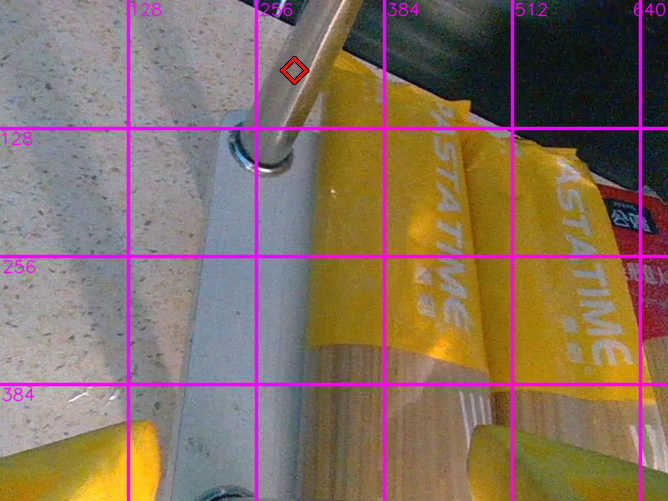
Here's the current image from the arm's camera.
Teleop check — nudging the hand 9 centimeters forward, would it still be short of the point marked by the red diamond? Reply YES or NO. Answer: YES
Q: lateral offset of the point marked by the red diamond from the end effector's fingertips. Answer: Left: 0.7 centimeters
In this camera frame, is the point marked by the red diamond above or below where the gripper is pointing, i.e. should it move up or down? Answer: Up
